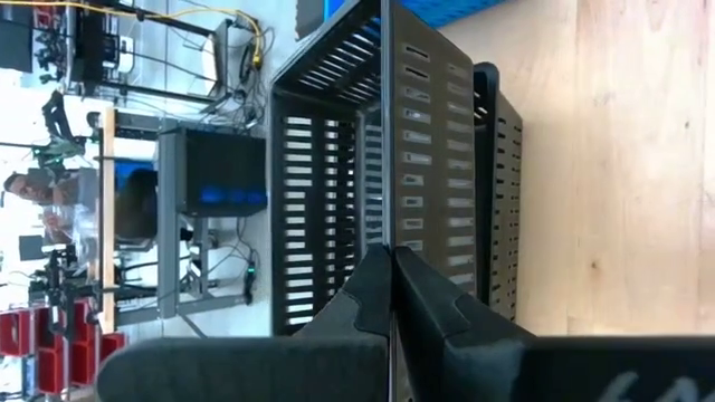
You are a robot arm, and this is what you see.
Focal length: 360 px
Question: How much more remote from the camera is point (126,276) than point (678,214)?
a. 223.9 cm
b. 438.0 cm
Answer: a

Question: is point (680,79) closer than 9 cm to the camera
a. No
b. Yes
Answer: a

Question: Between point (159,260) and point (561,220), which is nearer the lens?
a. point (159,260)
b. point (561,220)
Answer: b

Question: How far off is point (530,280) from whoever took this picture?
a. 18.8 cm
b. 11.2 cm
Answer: a

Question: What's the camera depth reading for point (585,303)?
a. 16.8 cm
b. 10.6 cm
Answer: a

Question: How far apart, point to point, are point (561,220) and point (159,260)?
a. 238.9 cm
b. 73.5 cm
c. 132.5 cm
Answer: a

